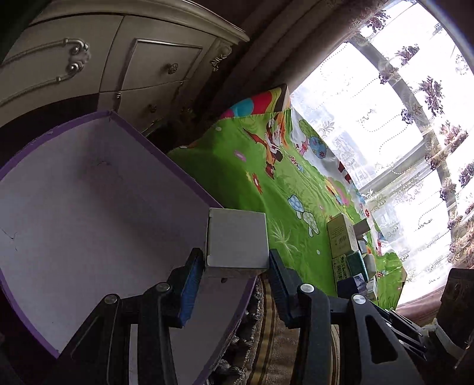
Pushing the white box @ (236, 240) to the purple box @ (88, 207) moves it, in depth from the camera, farther
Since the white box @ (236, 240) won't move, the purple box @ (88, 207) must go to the right in the image to meet it.
